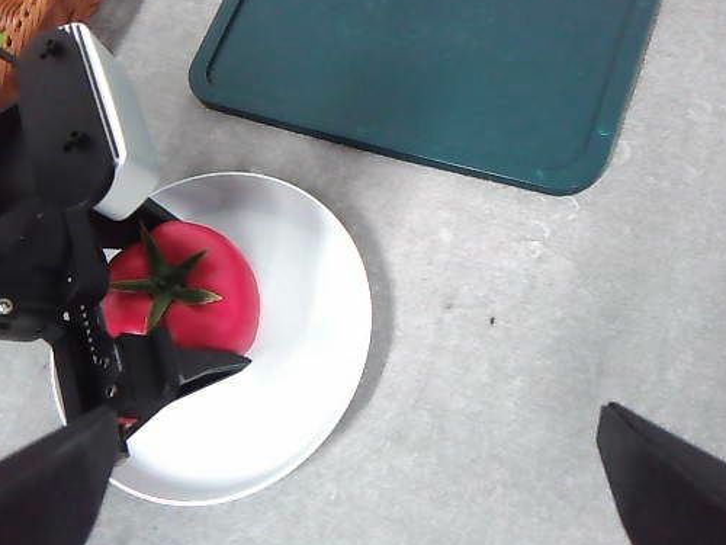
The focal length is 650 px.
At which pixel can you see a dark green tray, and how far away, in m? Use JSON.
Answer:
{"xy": [433, 44], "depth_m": 0.411}

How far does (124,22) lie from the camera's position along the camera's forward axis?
47.3 centimetres

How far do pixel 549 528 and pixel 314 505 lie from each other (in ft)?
0.382

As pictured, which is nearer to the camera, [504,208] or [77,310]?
[77,310]

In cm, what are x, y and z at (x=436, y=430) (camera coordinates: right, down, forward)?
(3.8, 8.2, 33.8)

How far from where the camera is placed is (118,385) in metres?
0.237

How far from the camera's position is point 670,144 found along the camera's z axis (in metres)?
0.361

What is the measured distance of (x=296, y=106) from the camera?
416 mm

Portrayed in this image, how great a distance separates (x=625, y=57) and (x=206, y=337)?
0.920 feet

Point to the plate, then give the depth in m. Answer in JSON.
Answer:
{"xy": [304, 359], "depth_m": 0.359}

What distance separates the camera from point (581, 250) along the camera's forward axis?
0.353 m

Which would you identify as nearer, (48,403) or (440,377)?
(440,377)

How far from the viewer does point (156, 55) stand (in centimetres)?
45.7

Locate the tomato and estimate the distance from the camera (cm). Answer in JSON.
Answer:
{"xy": [182, 287], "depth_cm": 28.7}

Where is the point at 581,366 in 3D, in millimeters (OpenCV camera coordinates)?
(111, 48, 333)

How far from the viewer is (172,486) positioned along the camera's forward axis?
0.344 meters

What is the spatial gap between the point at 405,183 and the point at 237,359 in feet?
0.495

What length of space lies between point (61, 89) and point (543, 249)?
0.808ft

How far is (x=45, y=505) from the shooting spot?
0.324 feet

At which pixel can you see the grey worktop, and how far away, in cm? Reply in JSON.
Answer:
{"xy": [535, 403], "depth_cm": 33.3}

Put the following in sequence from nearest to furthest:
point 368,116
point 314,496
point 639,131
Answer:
point 314,496 → point 639,131 → point 368,116
